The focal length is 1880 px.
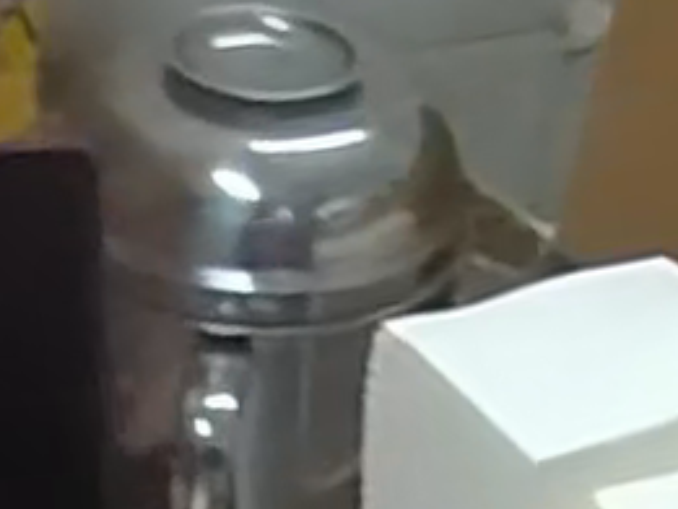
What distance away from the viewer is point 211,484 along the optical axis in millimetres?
526

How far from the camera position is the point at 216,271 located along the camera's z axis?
0.56 m

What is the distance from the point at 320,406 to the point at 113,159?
0.10 meters

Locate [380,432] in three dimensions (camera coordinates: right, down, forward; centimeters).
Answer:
(1.1, 4.9, 52.3)

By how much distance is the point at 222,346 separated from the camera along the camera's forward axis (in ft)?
1.77

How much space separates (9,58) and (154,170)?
0.15 m

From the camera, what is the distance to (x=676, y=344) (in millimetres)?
513

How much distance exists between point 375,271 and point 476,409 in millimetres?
91

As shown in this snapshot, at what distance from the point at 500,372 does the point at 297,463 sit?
120 millimetres

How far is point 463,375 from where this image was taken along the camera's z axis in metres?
0.49

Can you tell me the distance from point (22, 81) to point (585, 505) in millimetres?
311

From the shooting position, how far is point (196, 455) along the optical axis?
20.50 inches

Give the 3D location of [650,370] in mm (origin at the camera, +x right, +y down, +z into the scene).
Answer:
(82, 30, 502)

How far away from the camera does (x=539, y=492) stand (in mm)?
466

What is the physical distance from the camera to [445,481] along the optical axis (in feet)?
1.65

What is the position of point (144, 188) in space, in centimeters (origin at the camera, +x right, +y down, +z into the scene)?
(-5.8, -2.0, 55.7)

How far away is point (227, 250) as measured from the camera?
0.56 m
